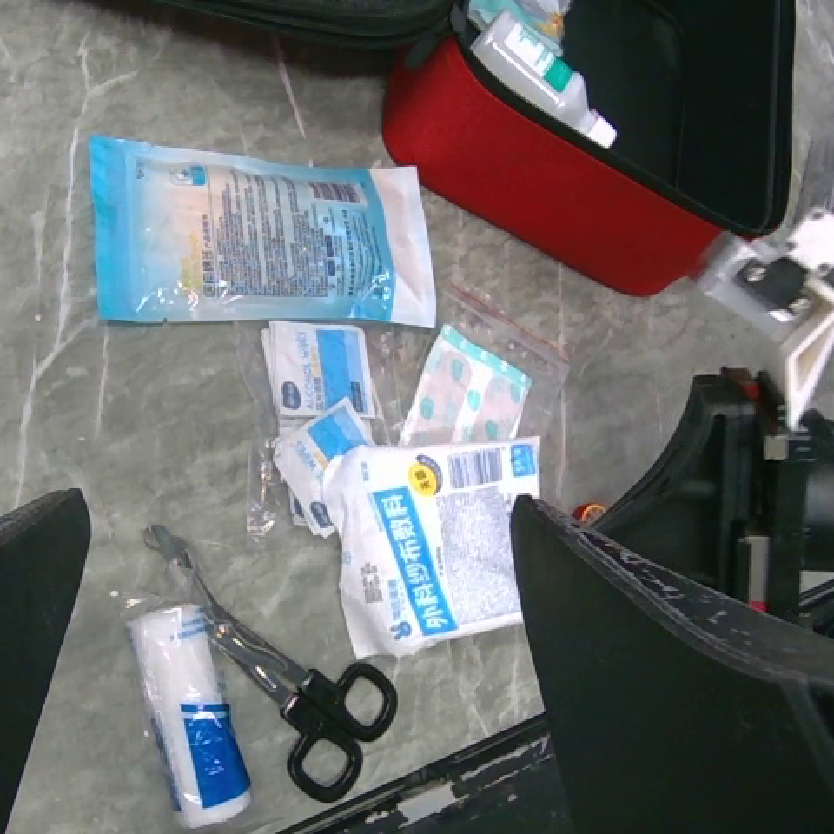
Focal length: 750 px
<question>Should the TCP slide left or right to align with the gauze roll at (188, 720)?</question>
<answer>I'd say left.</answer>
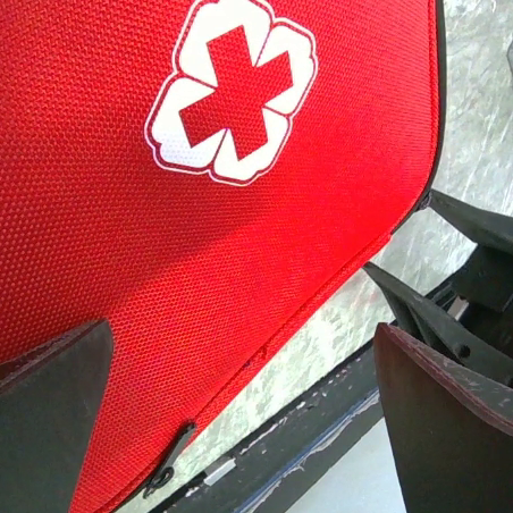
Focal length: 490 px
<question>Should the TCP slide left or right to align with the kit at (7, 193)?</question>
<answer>I'd say left.</answer>
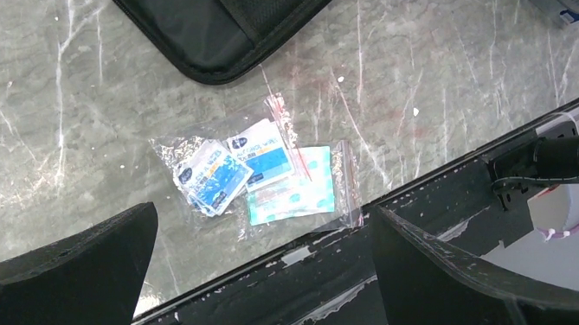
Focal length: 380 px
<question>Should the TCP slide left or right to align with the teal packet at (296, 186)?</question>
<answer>I'd say right.</answer>
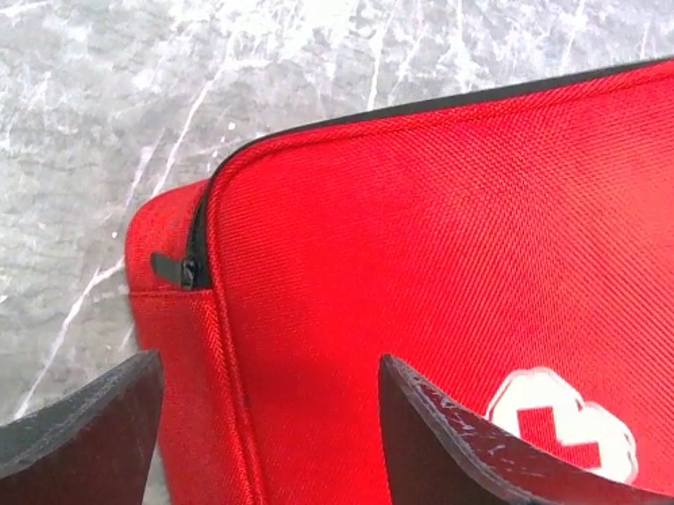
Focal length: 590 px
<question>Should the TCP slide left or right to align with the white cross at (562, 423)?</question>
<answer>I'd say right.</answer>
